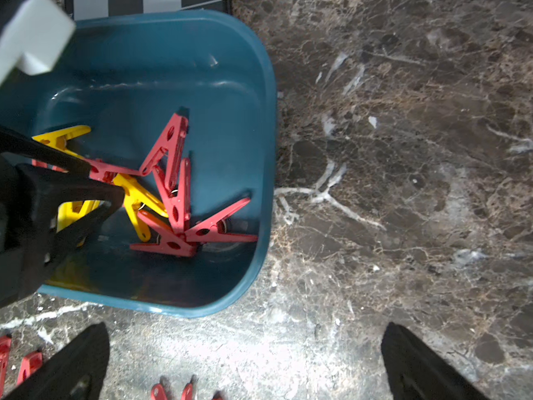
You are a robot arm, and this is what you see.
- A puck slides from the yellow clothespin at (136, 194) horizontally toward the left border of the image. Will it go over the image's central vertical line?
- No
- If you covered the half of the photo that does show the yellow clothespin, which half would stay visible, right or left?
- Right
